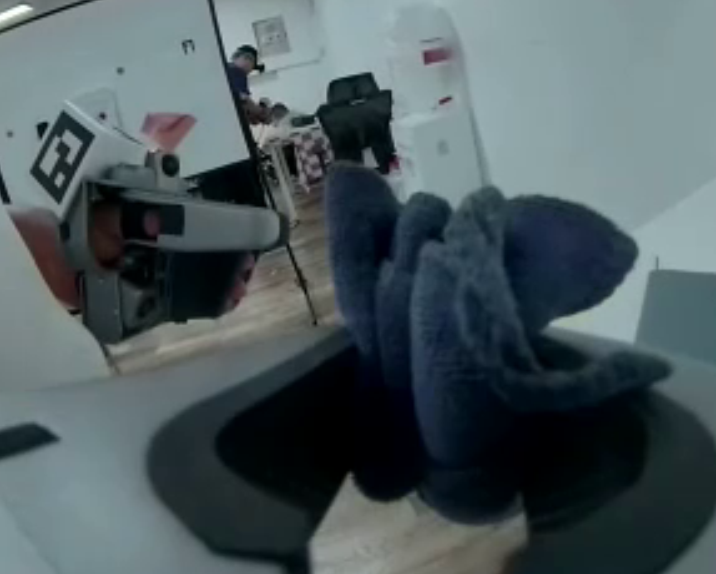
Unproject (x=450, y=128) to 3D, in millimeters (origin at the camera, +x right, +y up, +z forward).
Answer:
(366, 626, 1397)

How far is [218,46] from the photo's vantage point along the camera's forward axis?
1.381 metres

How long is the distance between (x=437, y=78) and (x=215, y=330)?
1.651m

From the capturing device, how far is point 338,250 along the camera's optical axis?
11.1 centimetres

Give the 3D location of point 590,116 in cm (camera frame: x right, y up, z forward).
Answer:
(63.2, 43.0, 82.6)

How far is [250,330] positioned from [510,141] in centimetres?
150.4

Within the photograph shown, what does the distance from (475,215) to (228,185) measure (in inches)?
119.13

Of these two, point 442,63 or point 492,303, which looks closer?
point 492,303

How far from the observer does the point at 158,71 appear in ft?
4.480

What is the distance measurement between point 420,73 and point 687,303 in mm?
1330

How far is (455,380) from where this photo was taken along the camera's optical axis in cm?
8.7

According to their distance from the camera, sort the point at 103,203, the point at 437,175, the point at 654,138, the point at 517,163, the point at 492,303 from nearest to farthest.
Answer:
the point at 492,303, the point at 103,203, the point at 654,138, the point at 517,163, the point at 437,175

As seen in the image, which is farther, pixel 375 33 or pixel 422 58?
pixel 375 33

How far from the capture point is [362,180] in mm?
110

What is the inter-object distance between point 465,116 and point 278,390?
1.538m

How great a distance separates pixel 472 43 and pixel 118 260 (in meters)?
1.411

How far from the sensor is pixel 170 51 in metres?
1.342

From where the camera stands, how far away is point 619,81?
2.207ft

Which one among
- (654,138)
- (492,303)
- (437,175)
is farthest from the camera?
(437,175)

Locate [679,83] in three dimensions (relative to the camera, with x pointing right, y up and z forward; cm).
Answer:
(67.9, 37.7, 53.2)

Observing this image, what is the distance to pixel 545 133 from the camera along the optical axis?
3.391 ft

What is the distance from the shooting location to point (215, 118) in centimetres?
150.6

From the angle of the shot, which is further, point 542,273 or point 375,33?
point 375,33
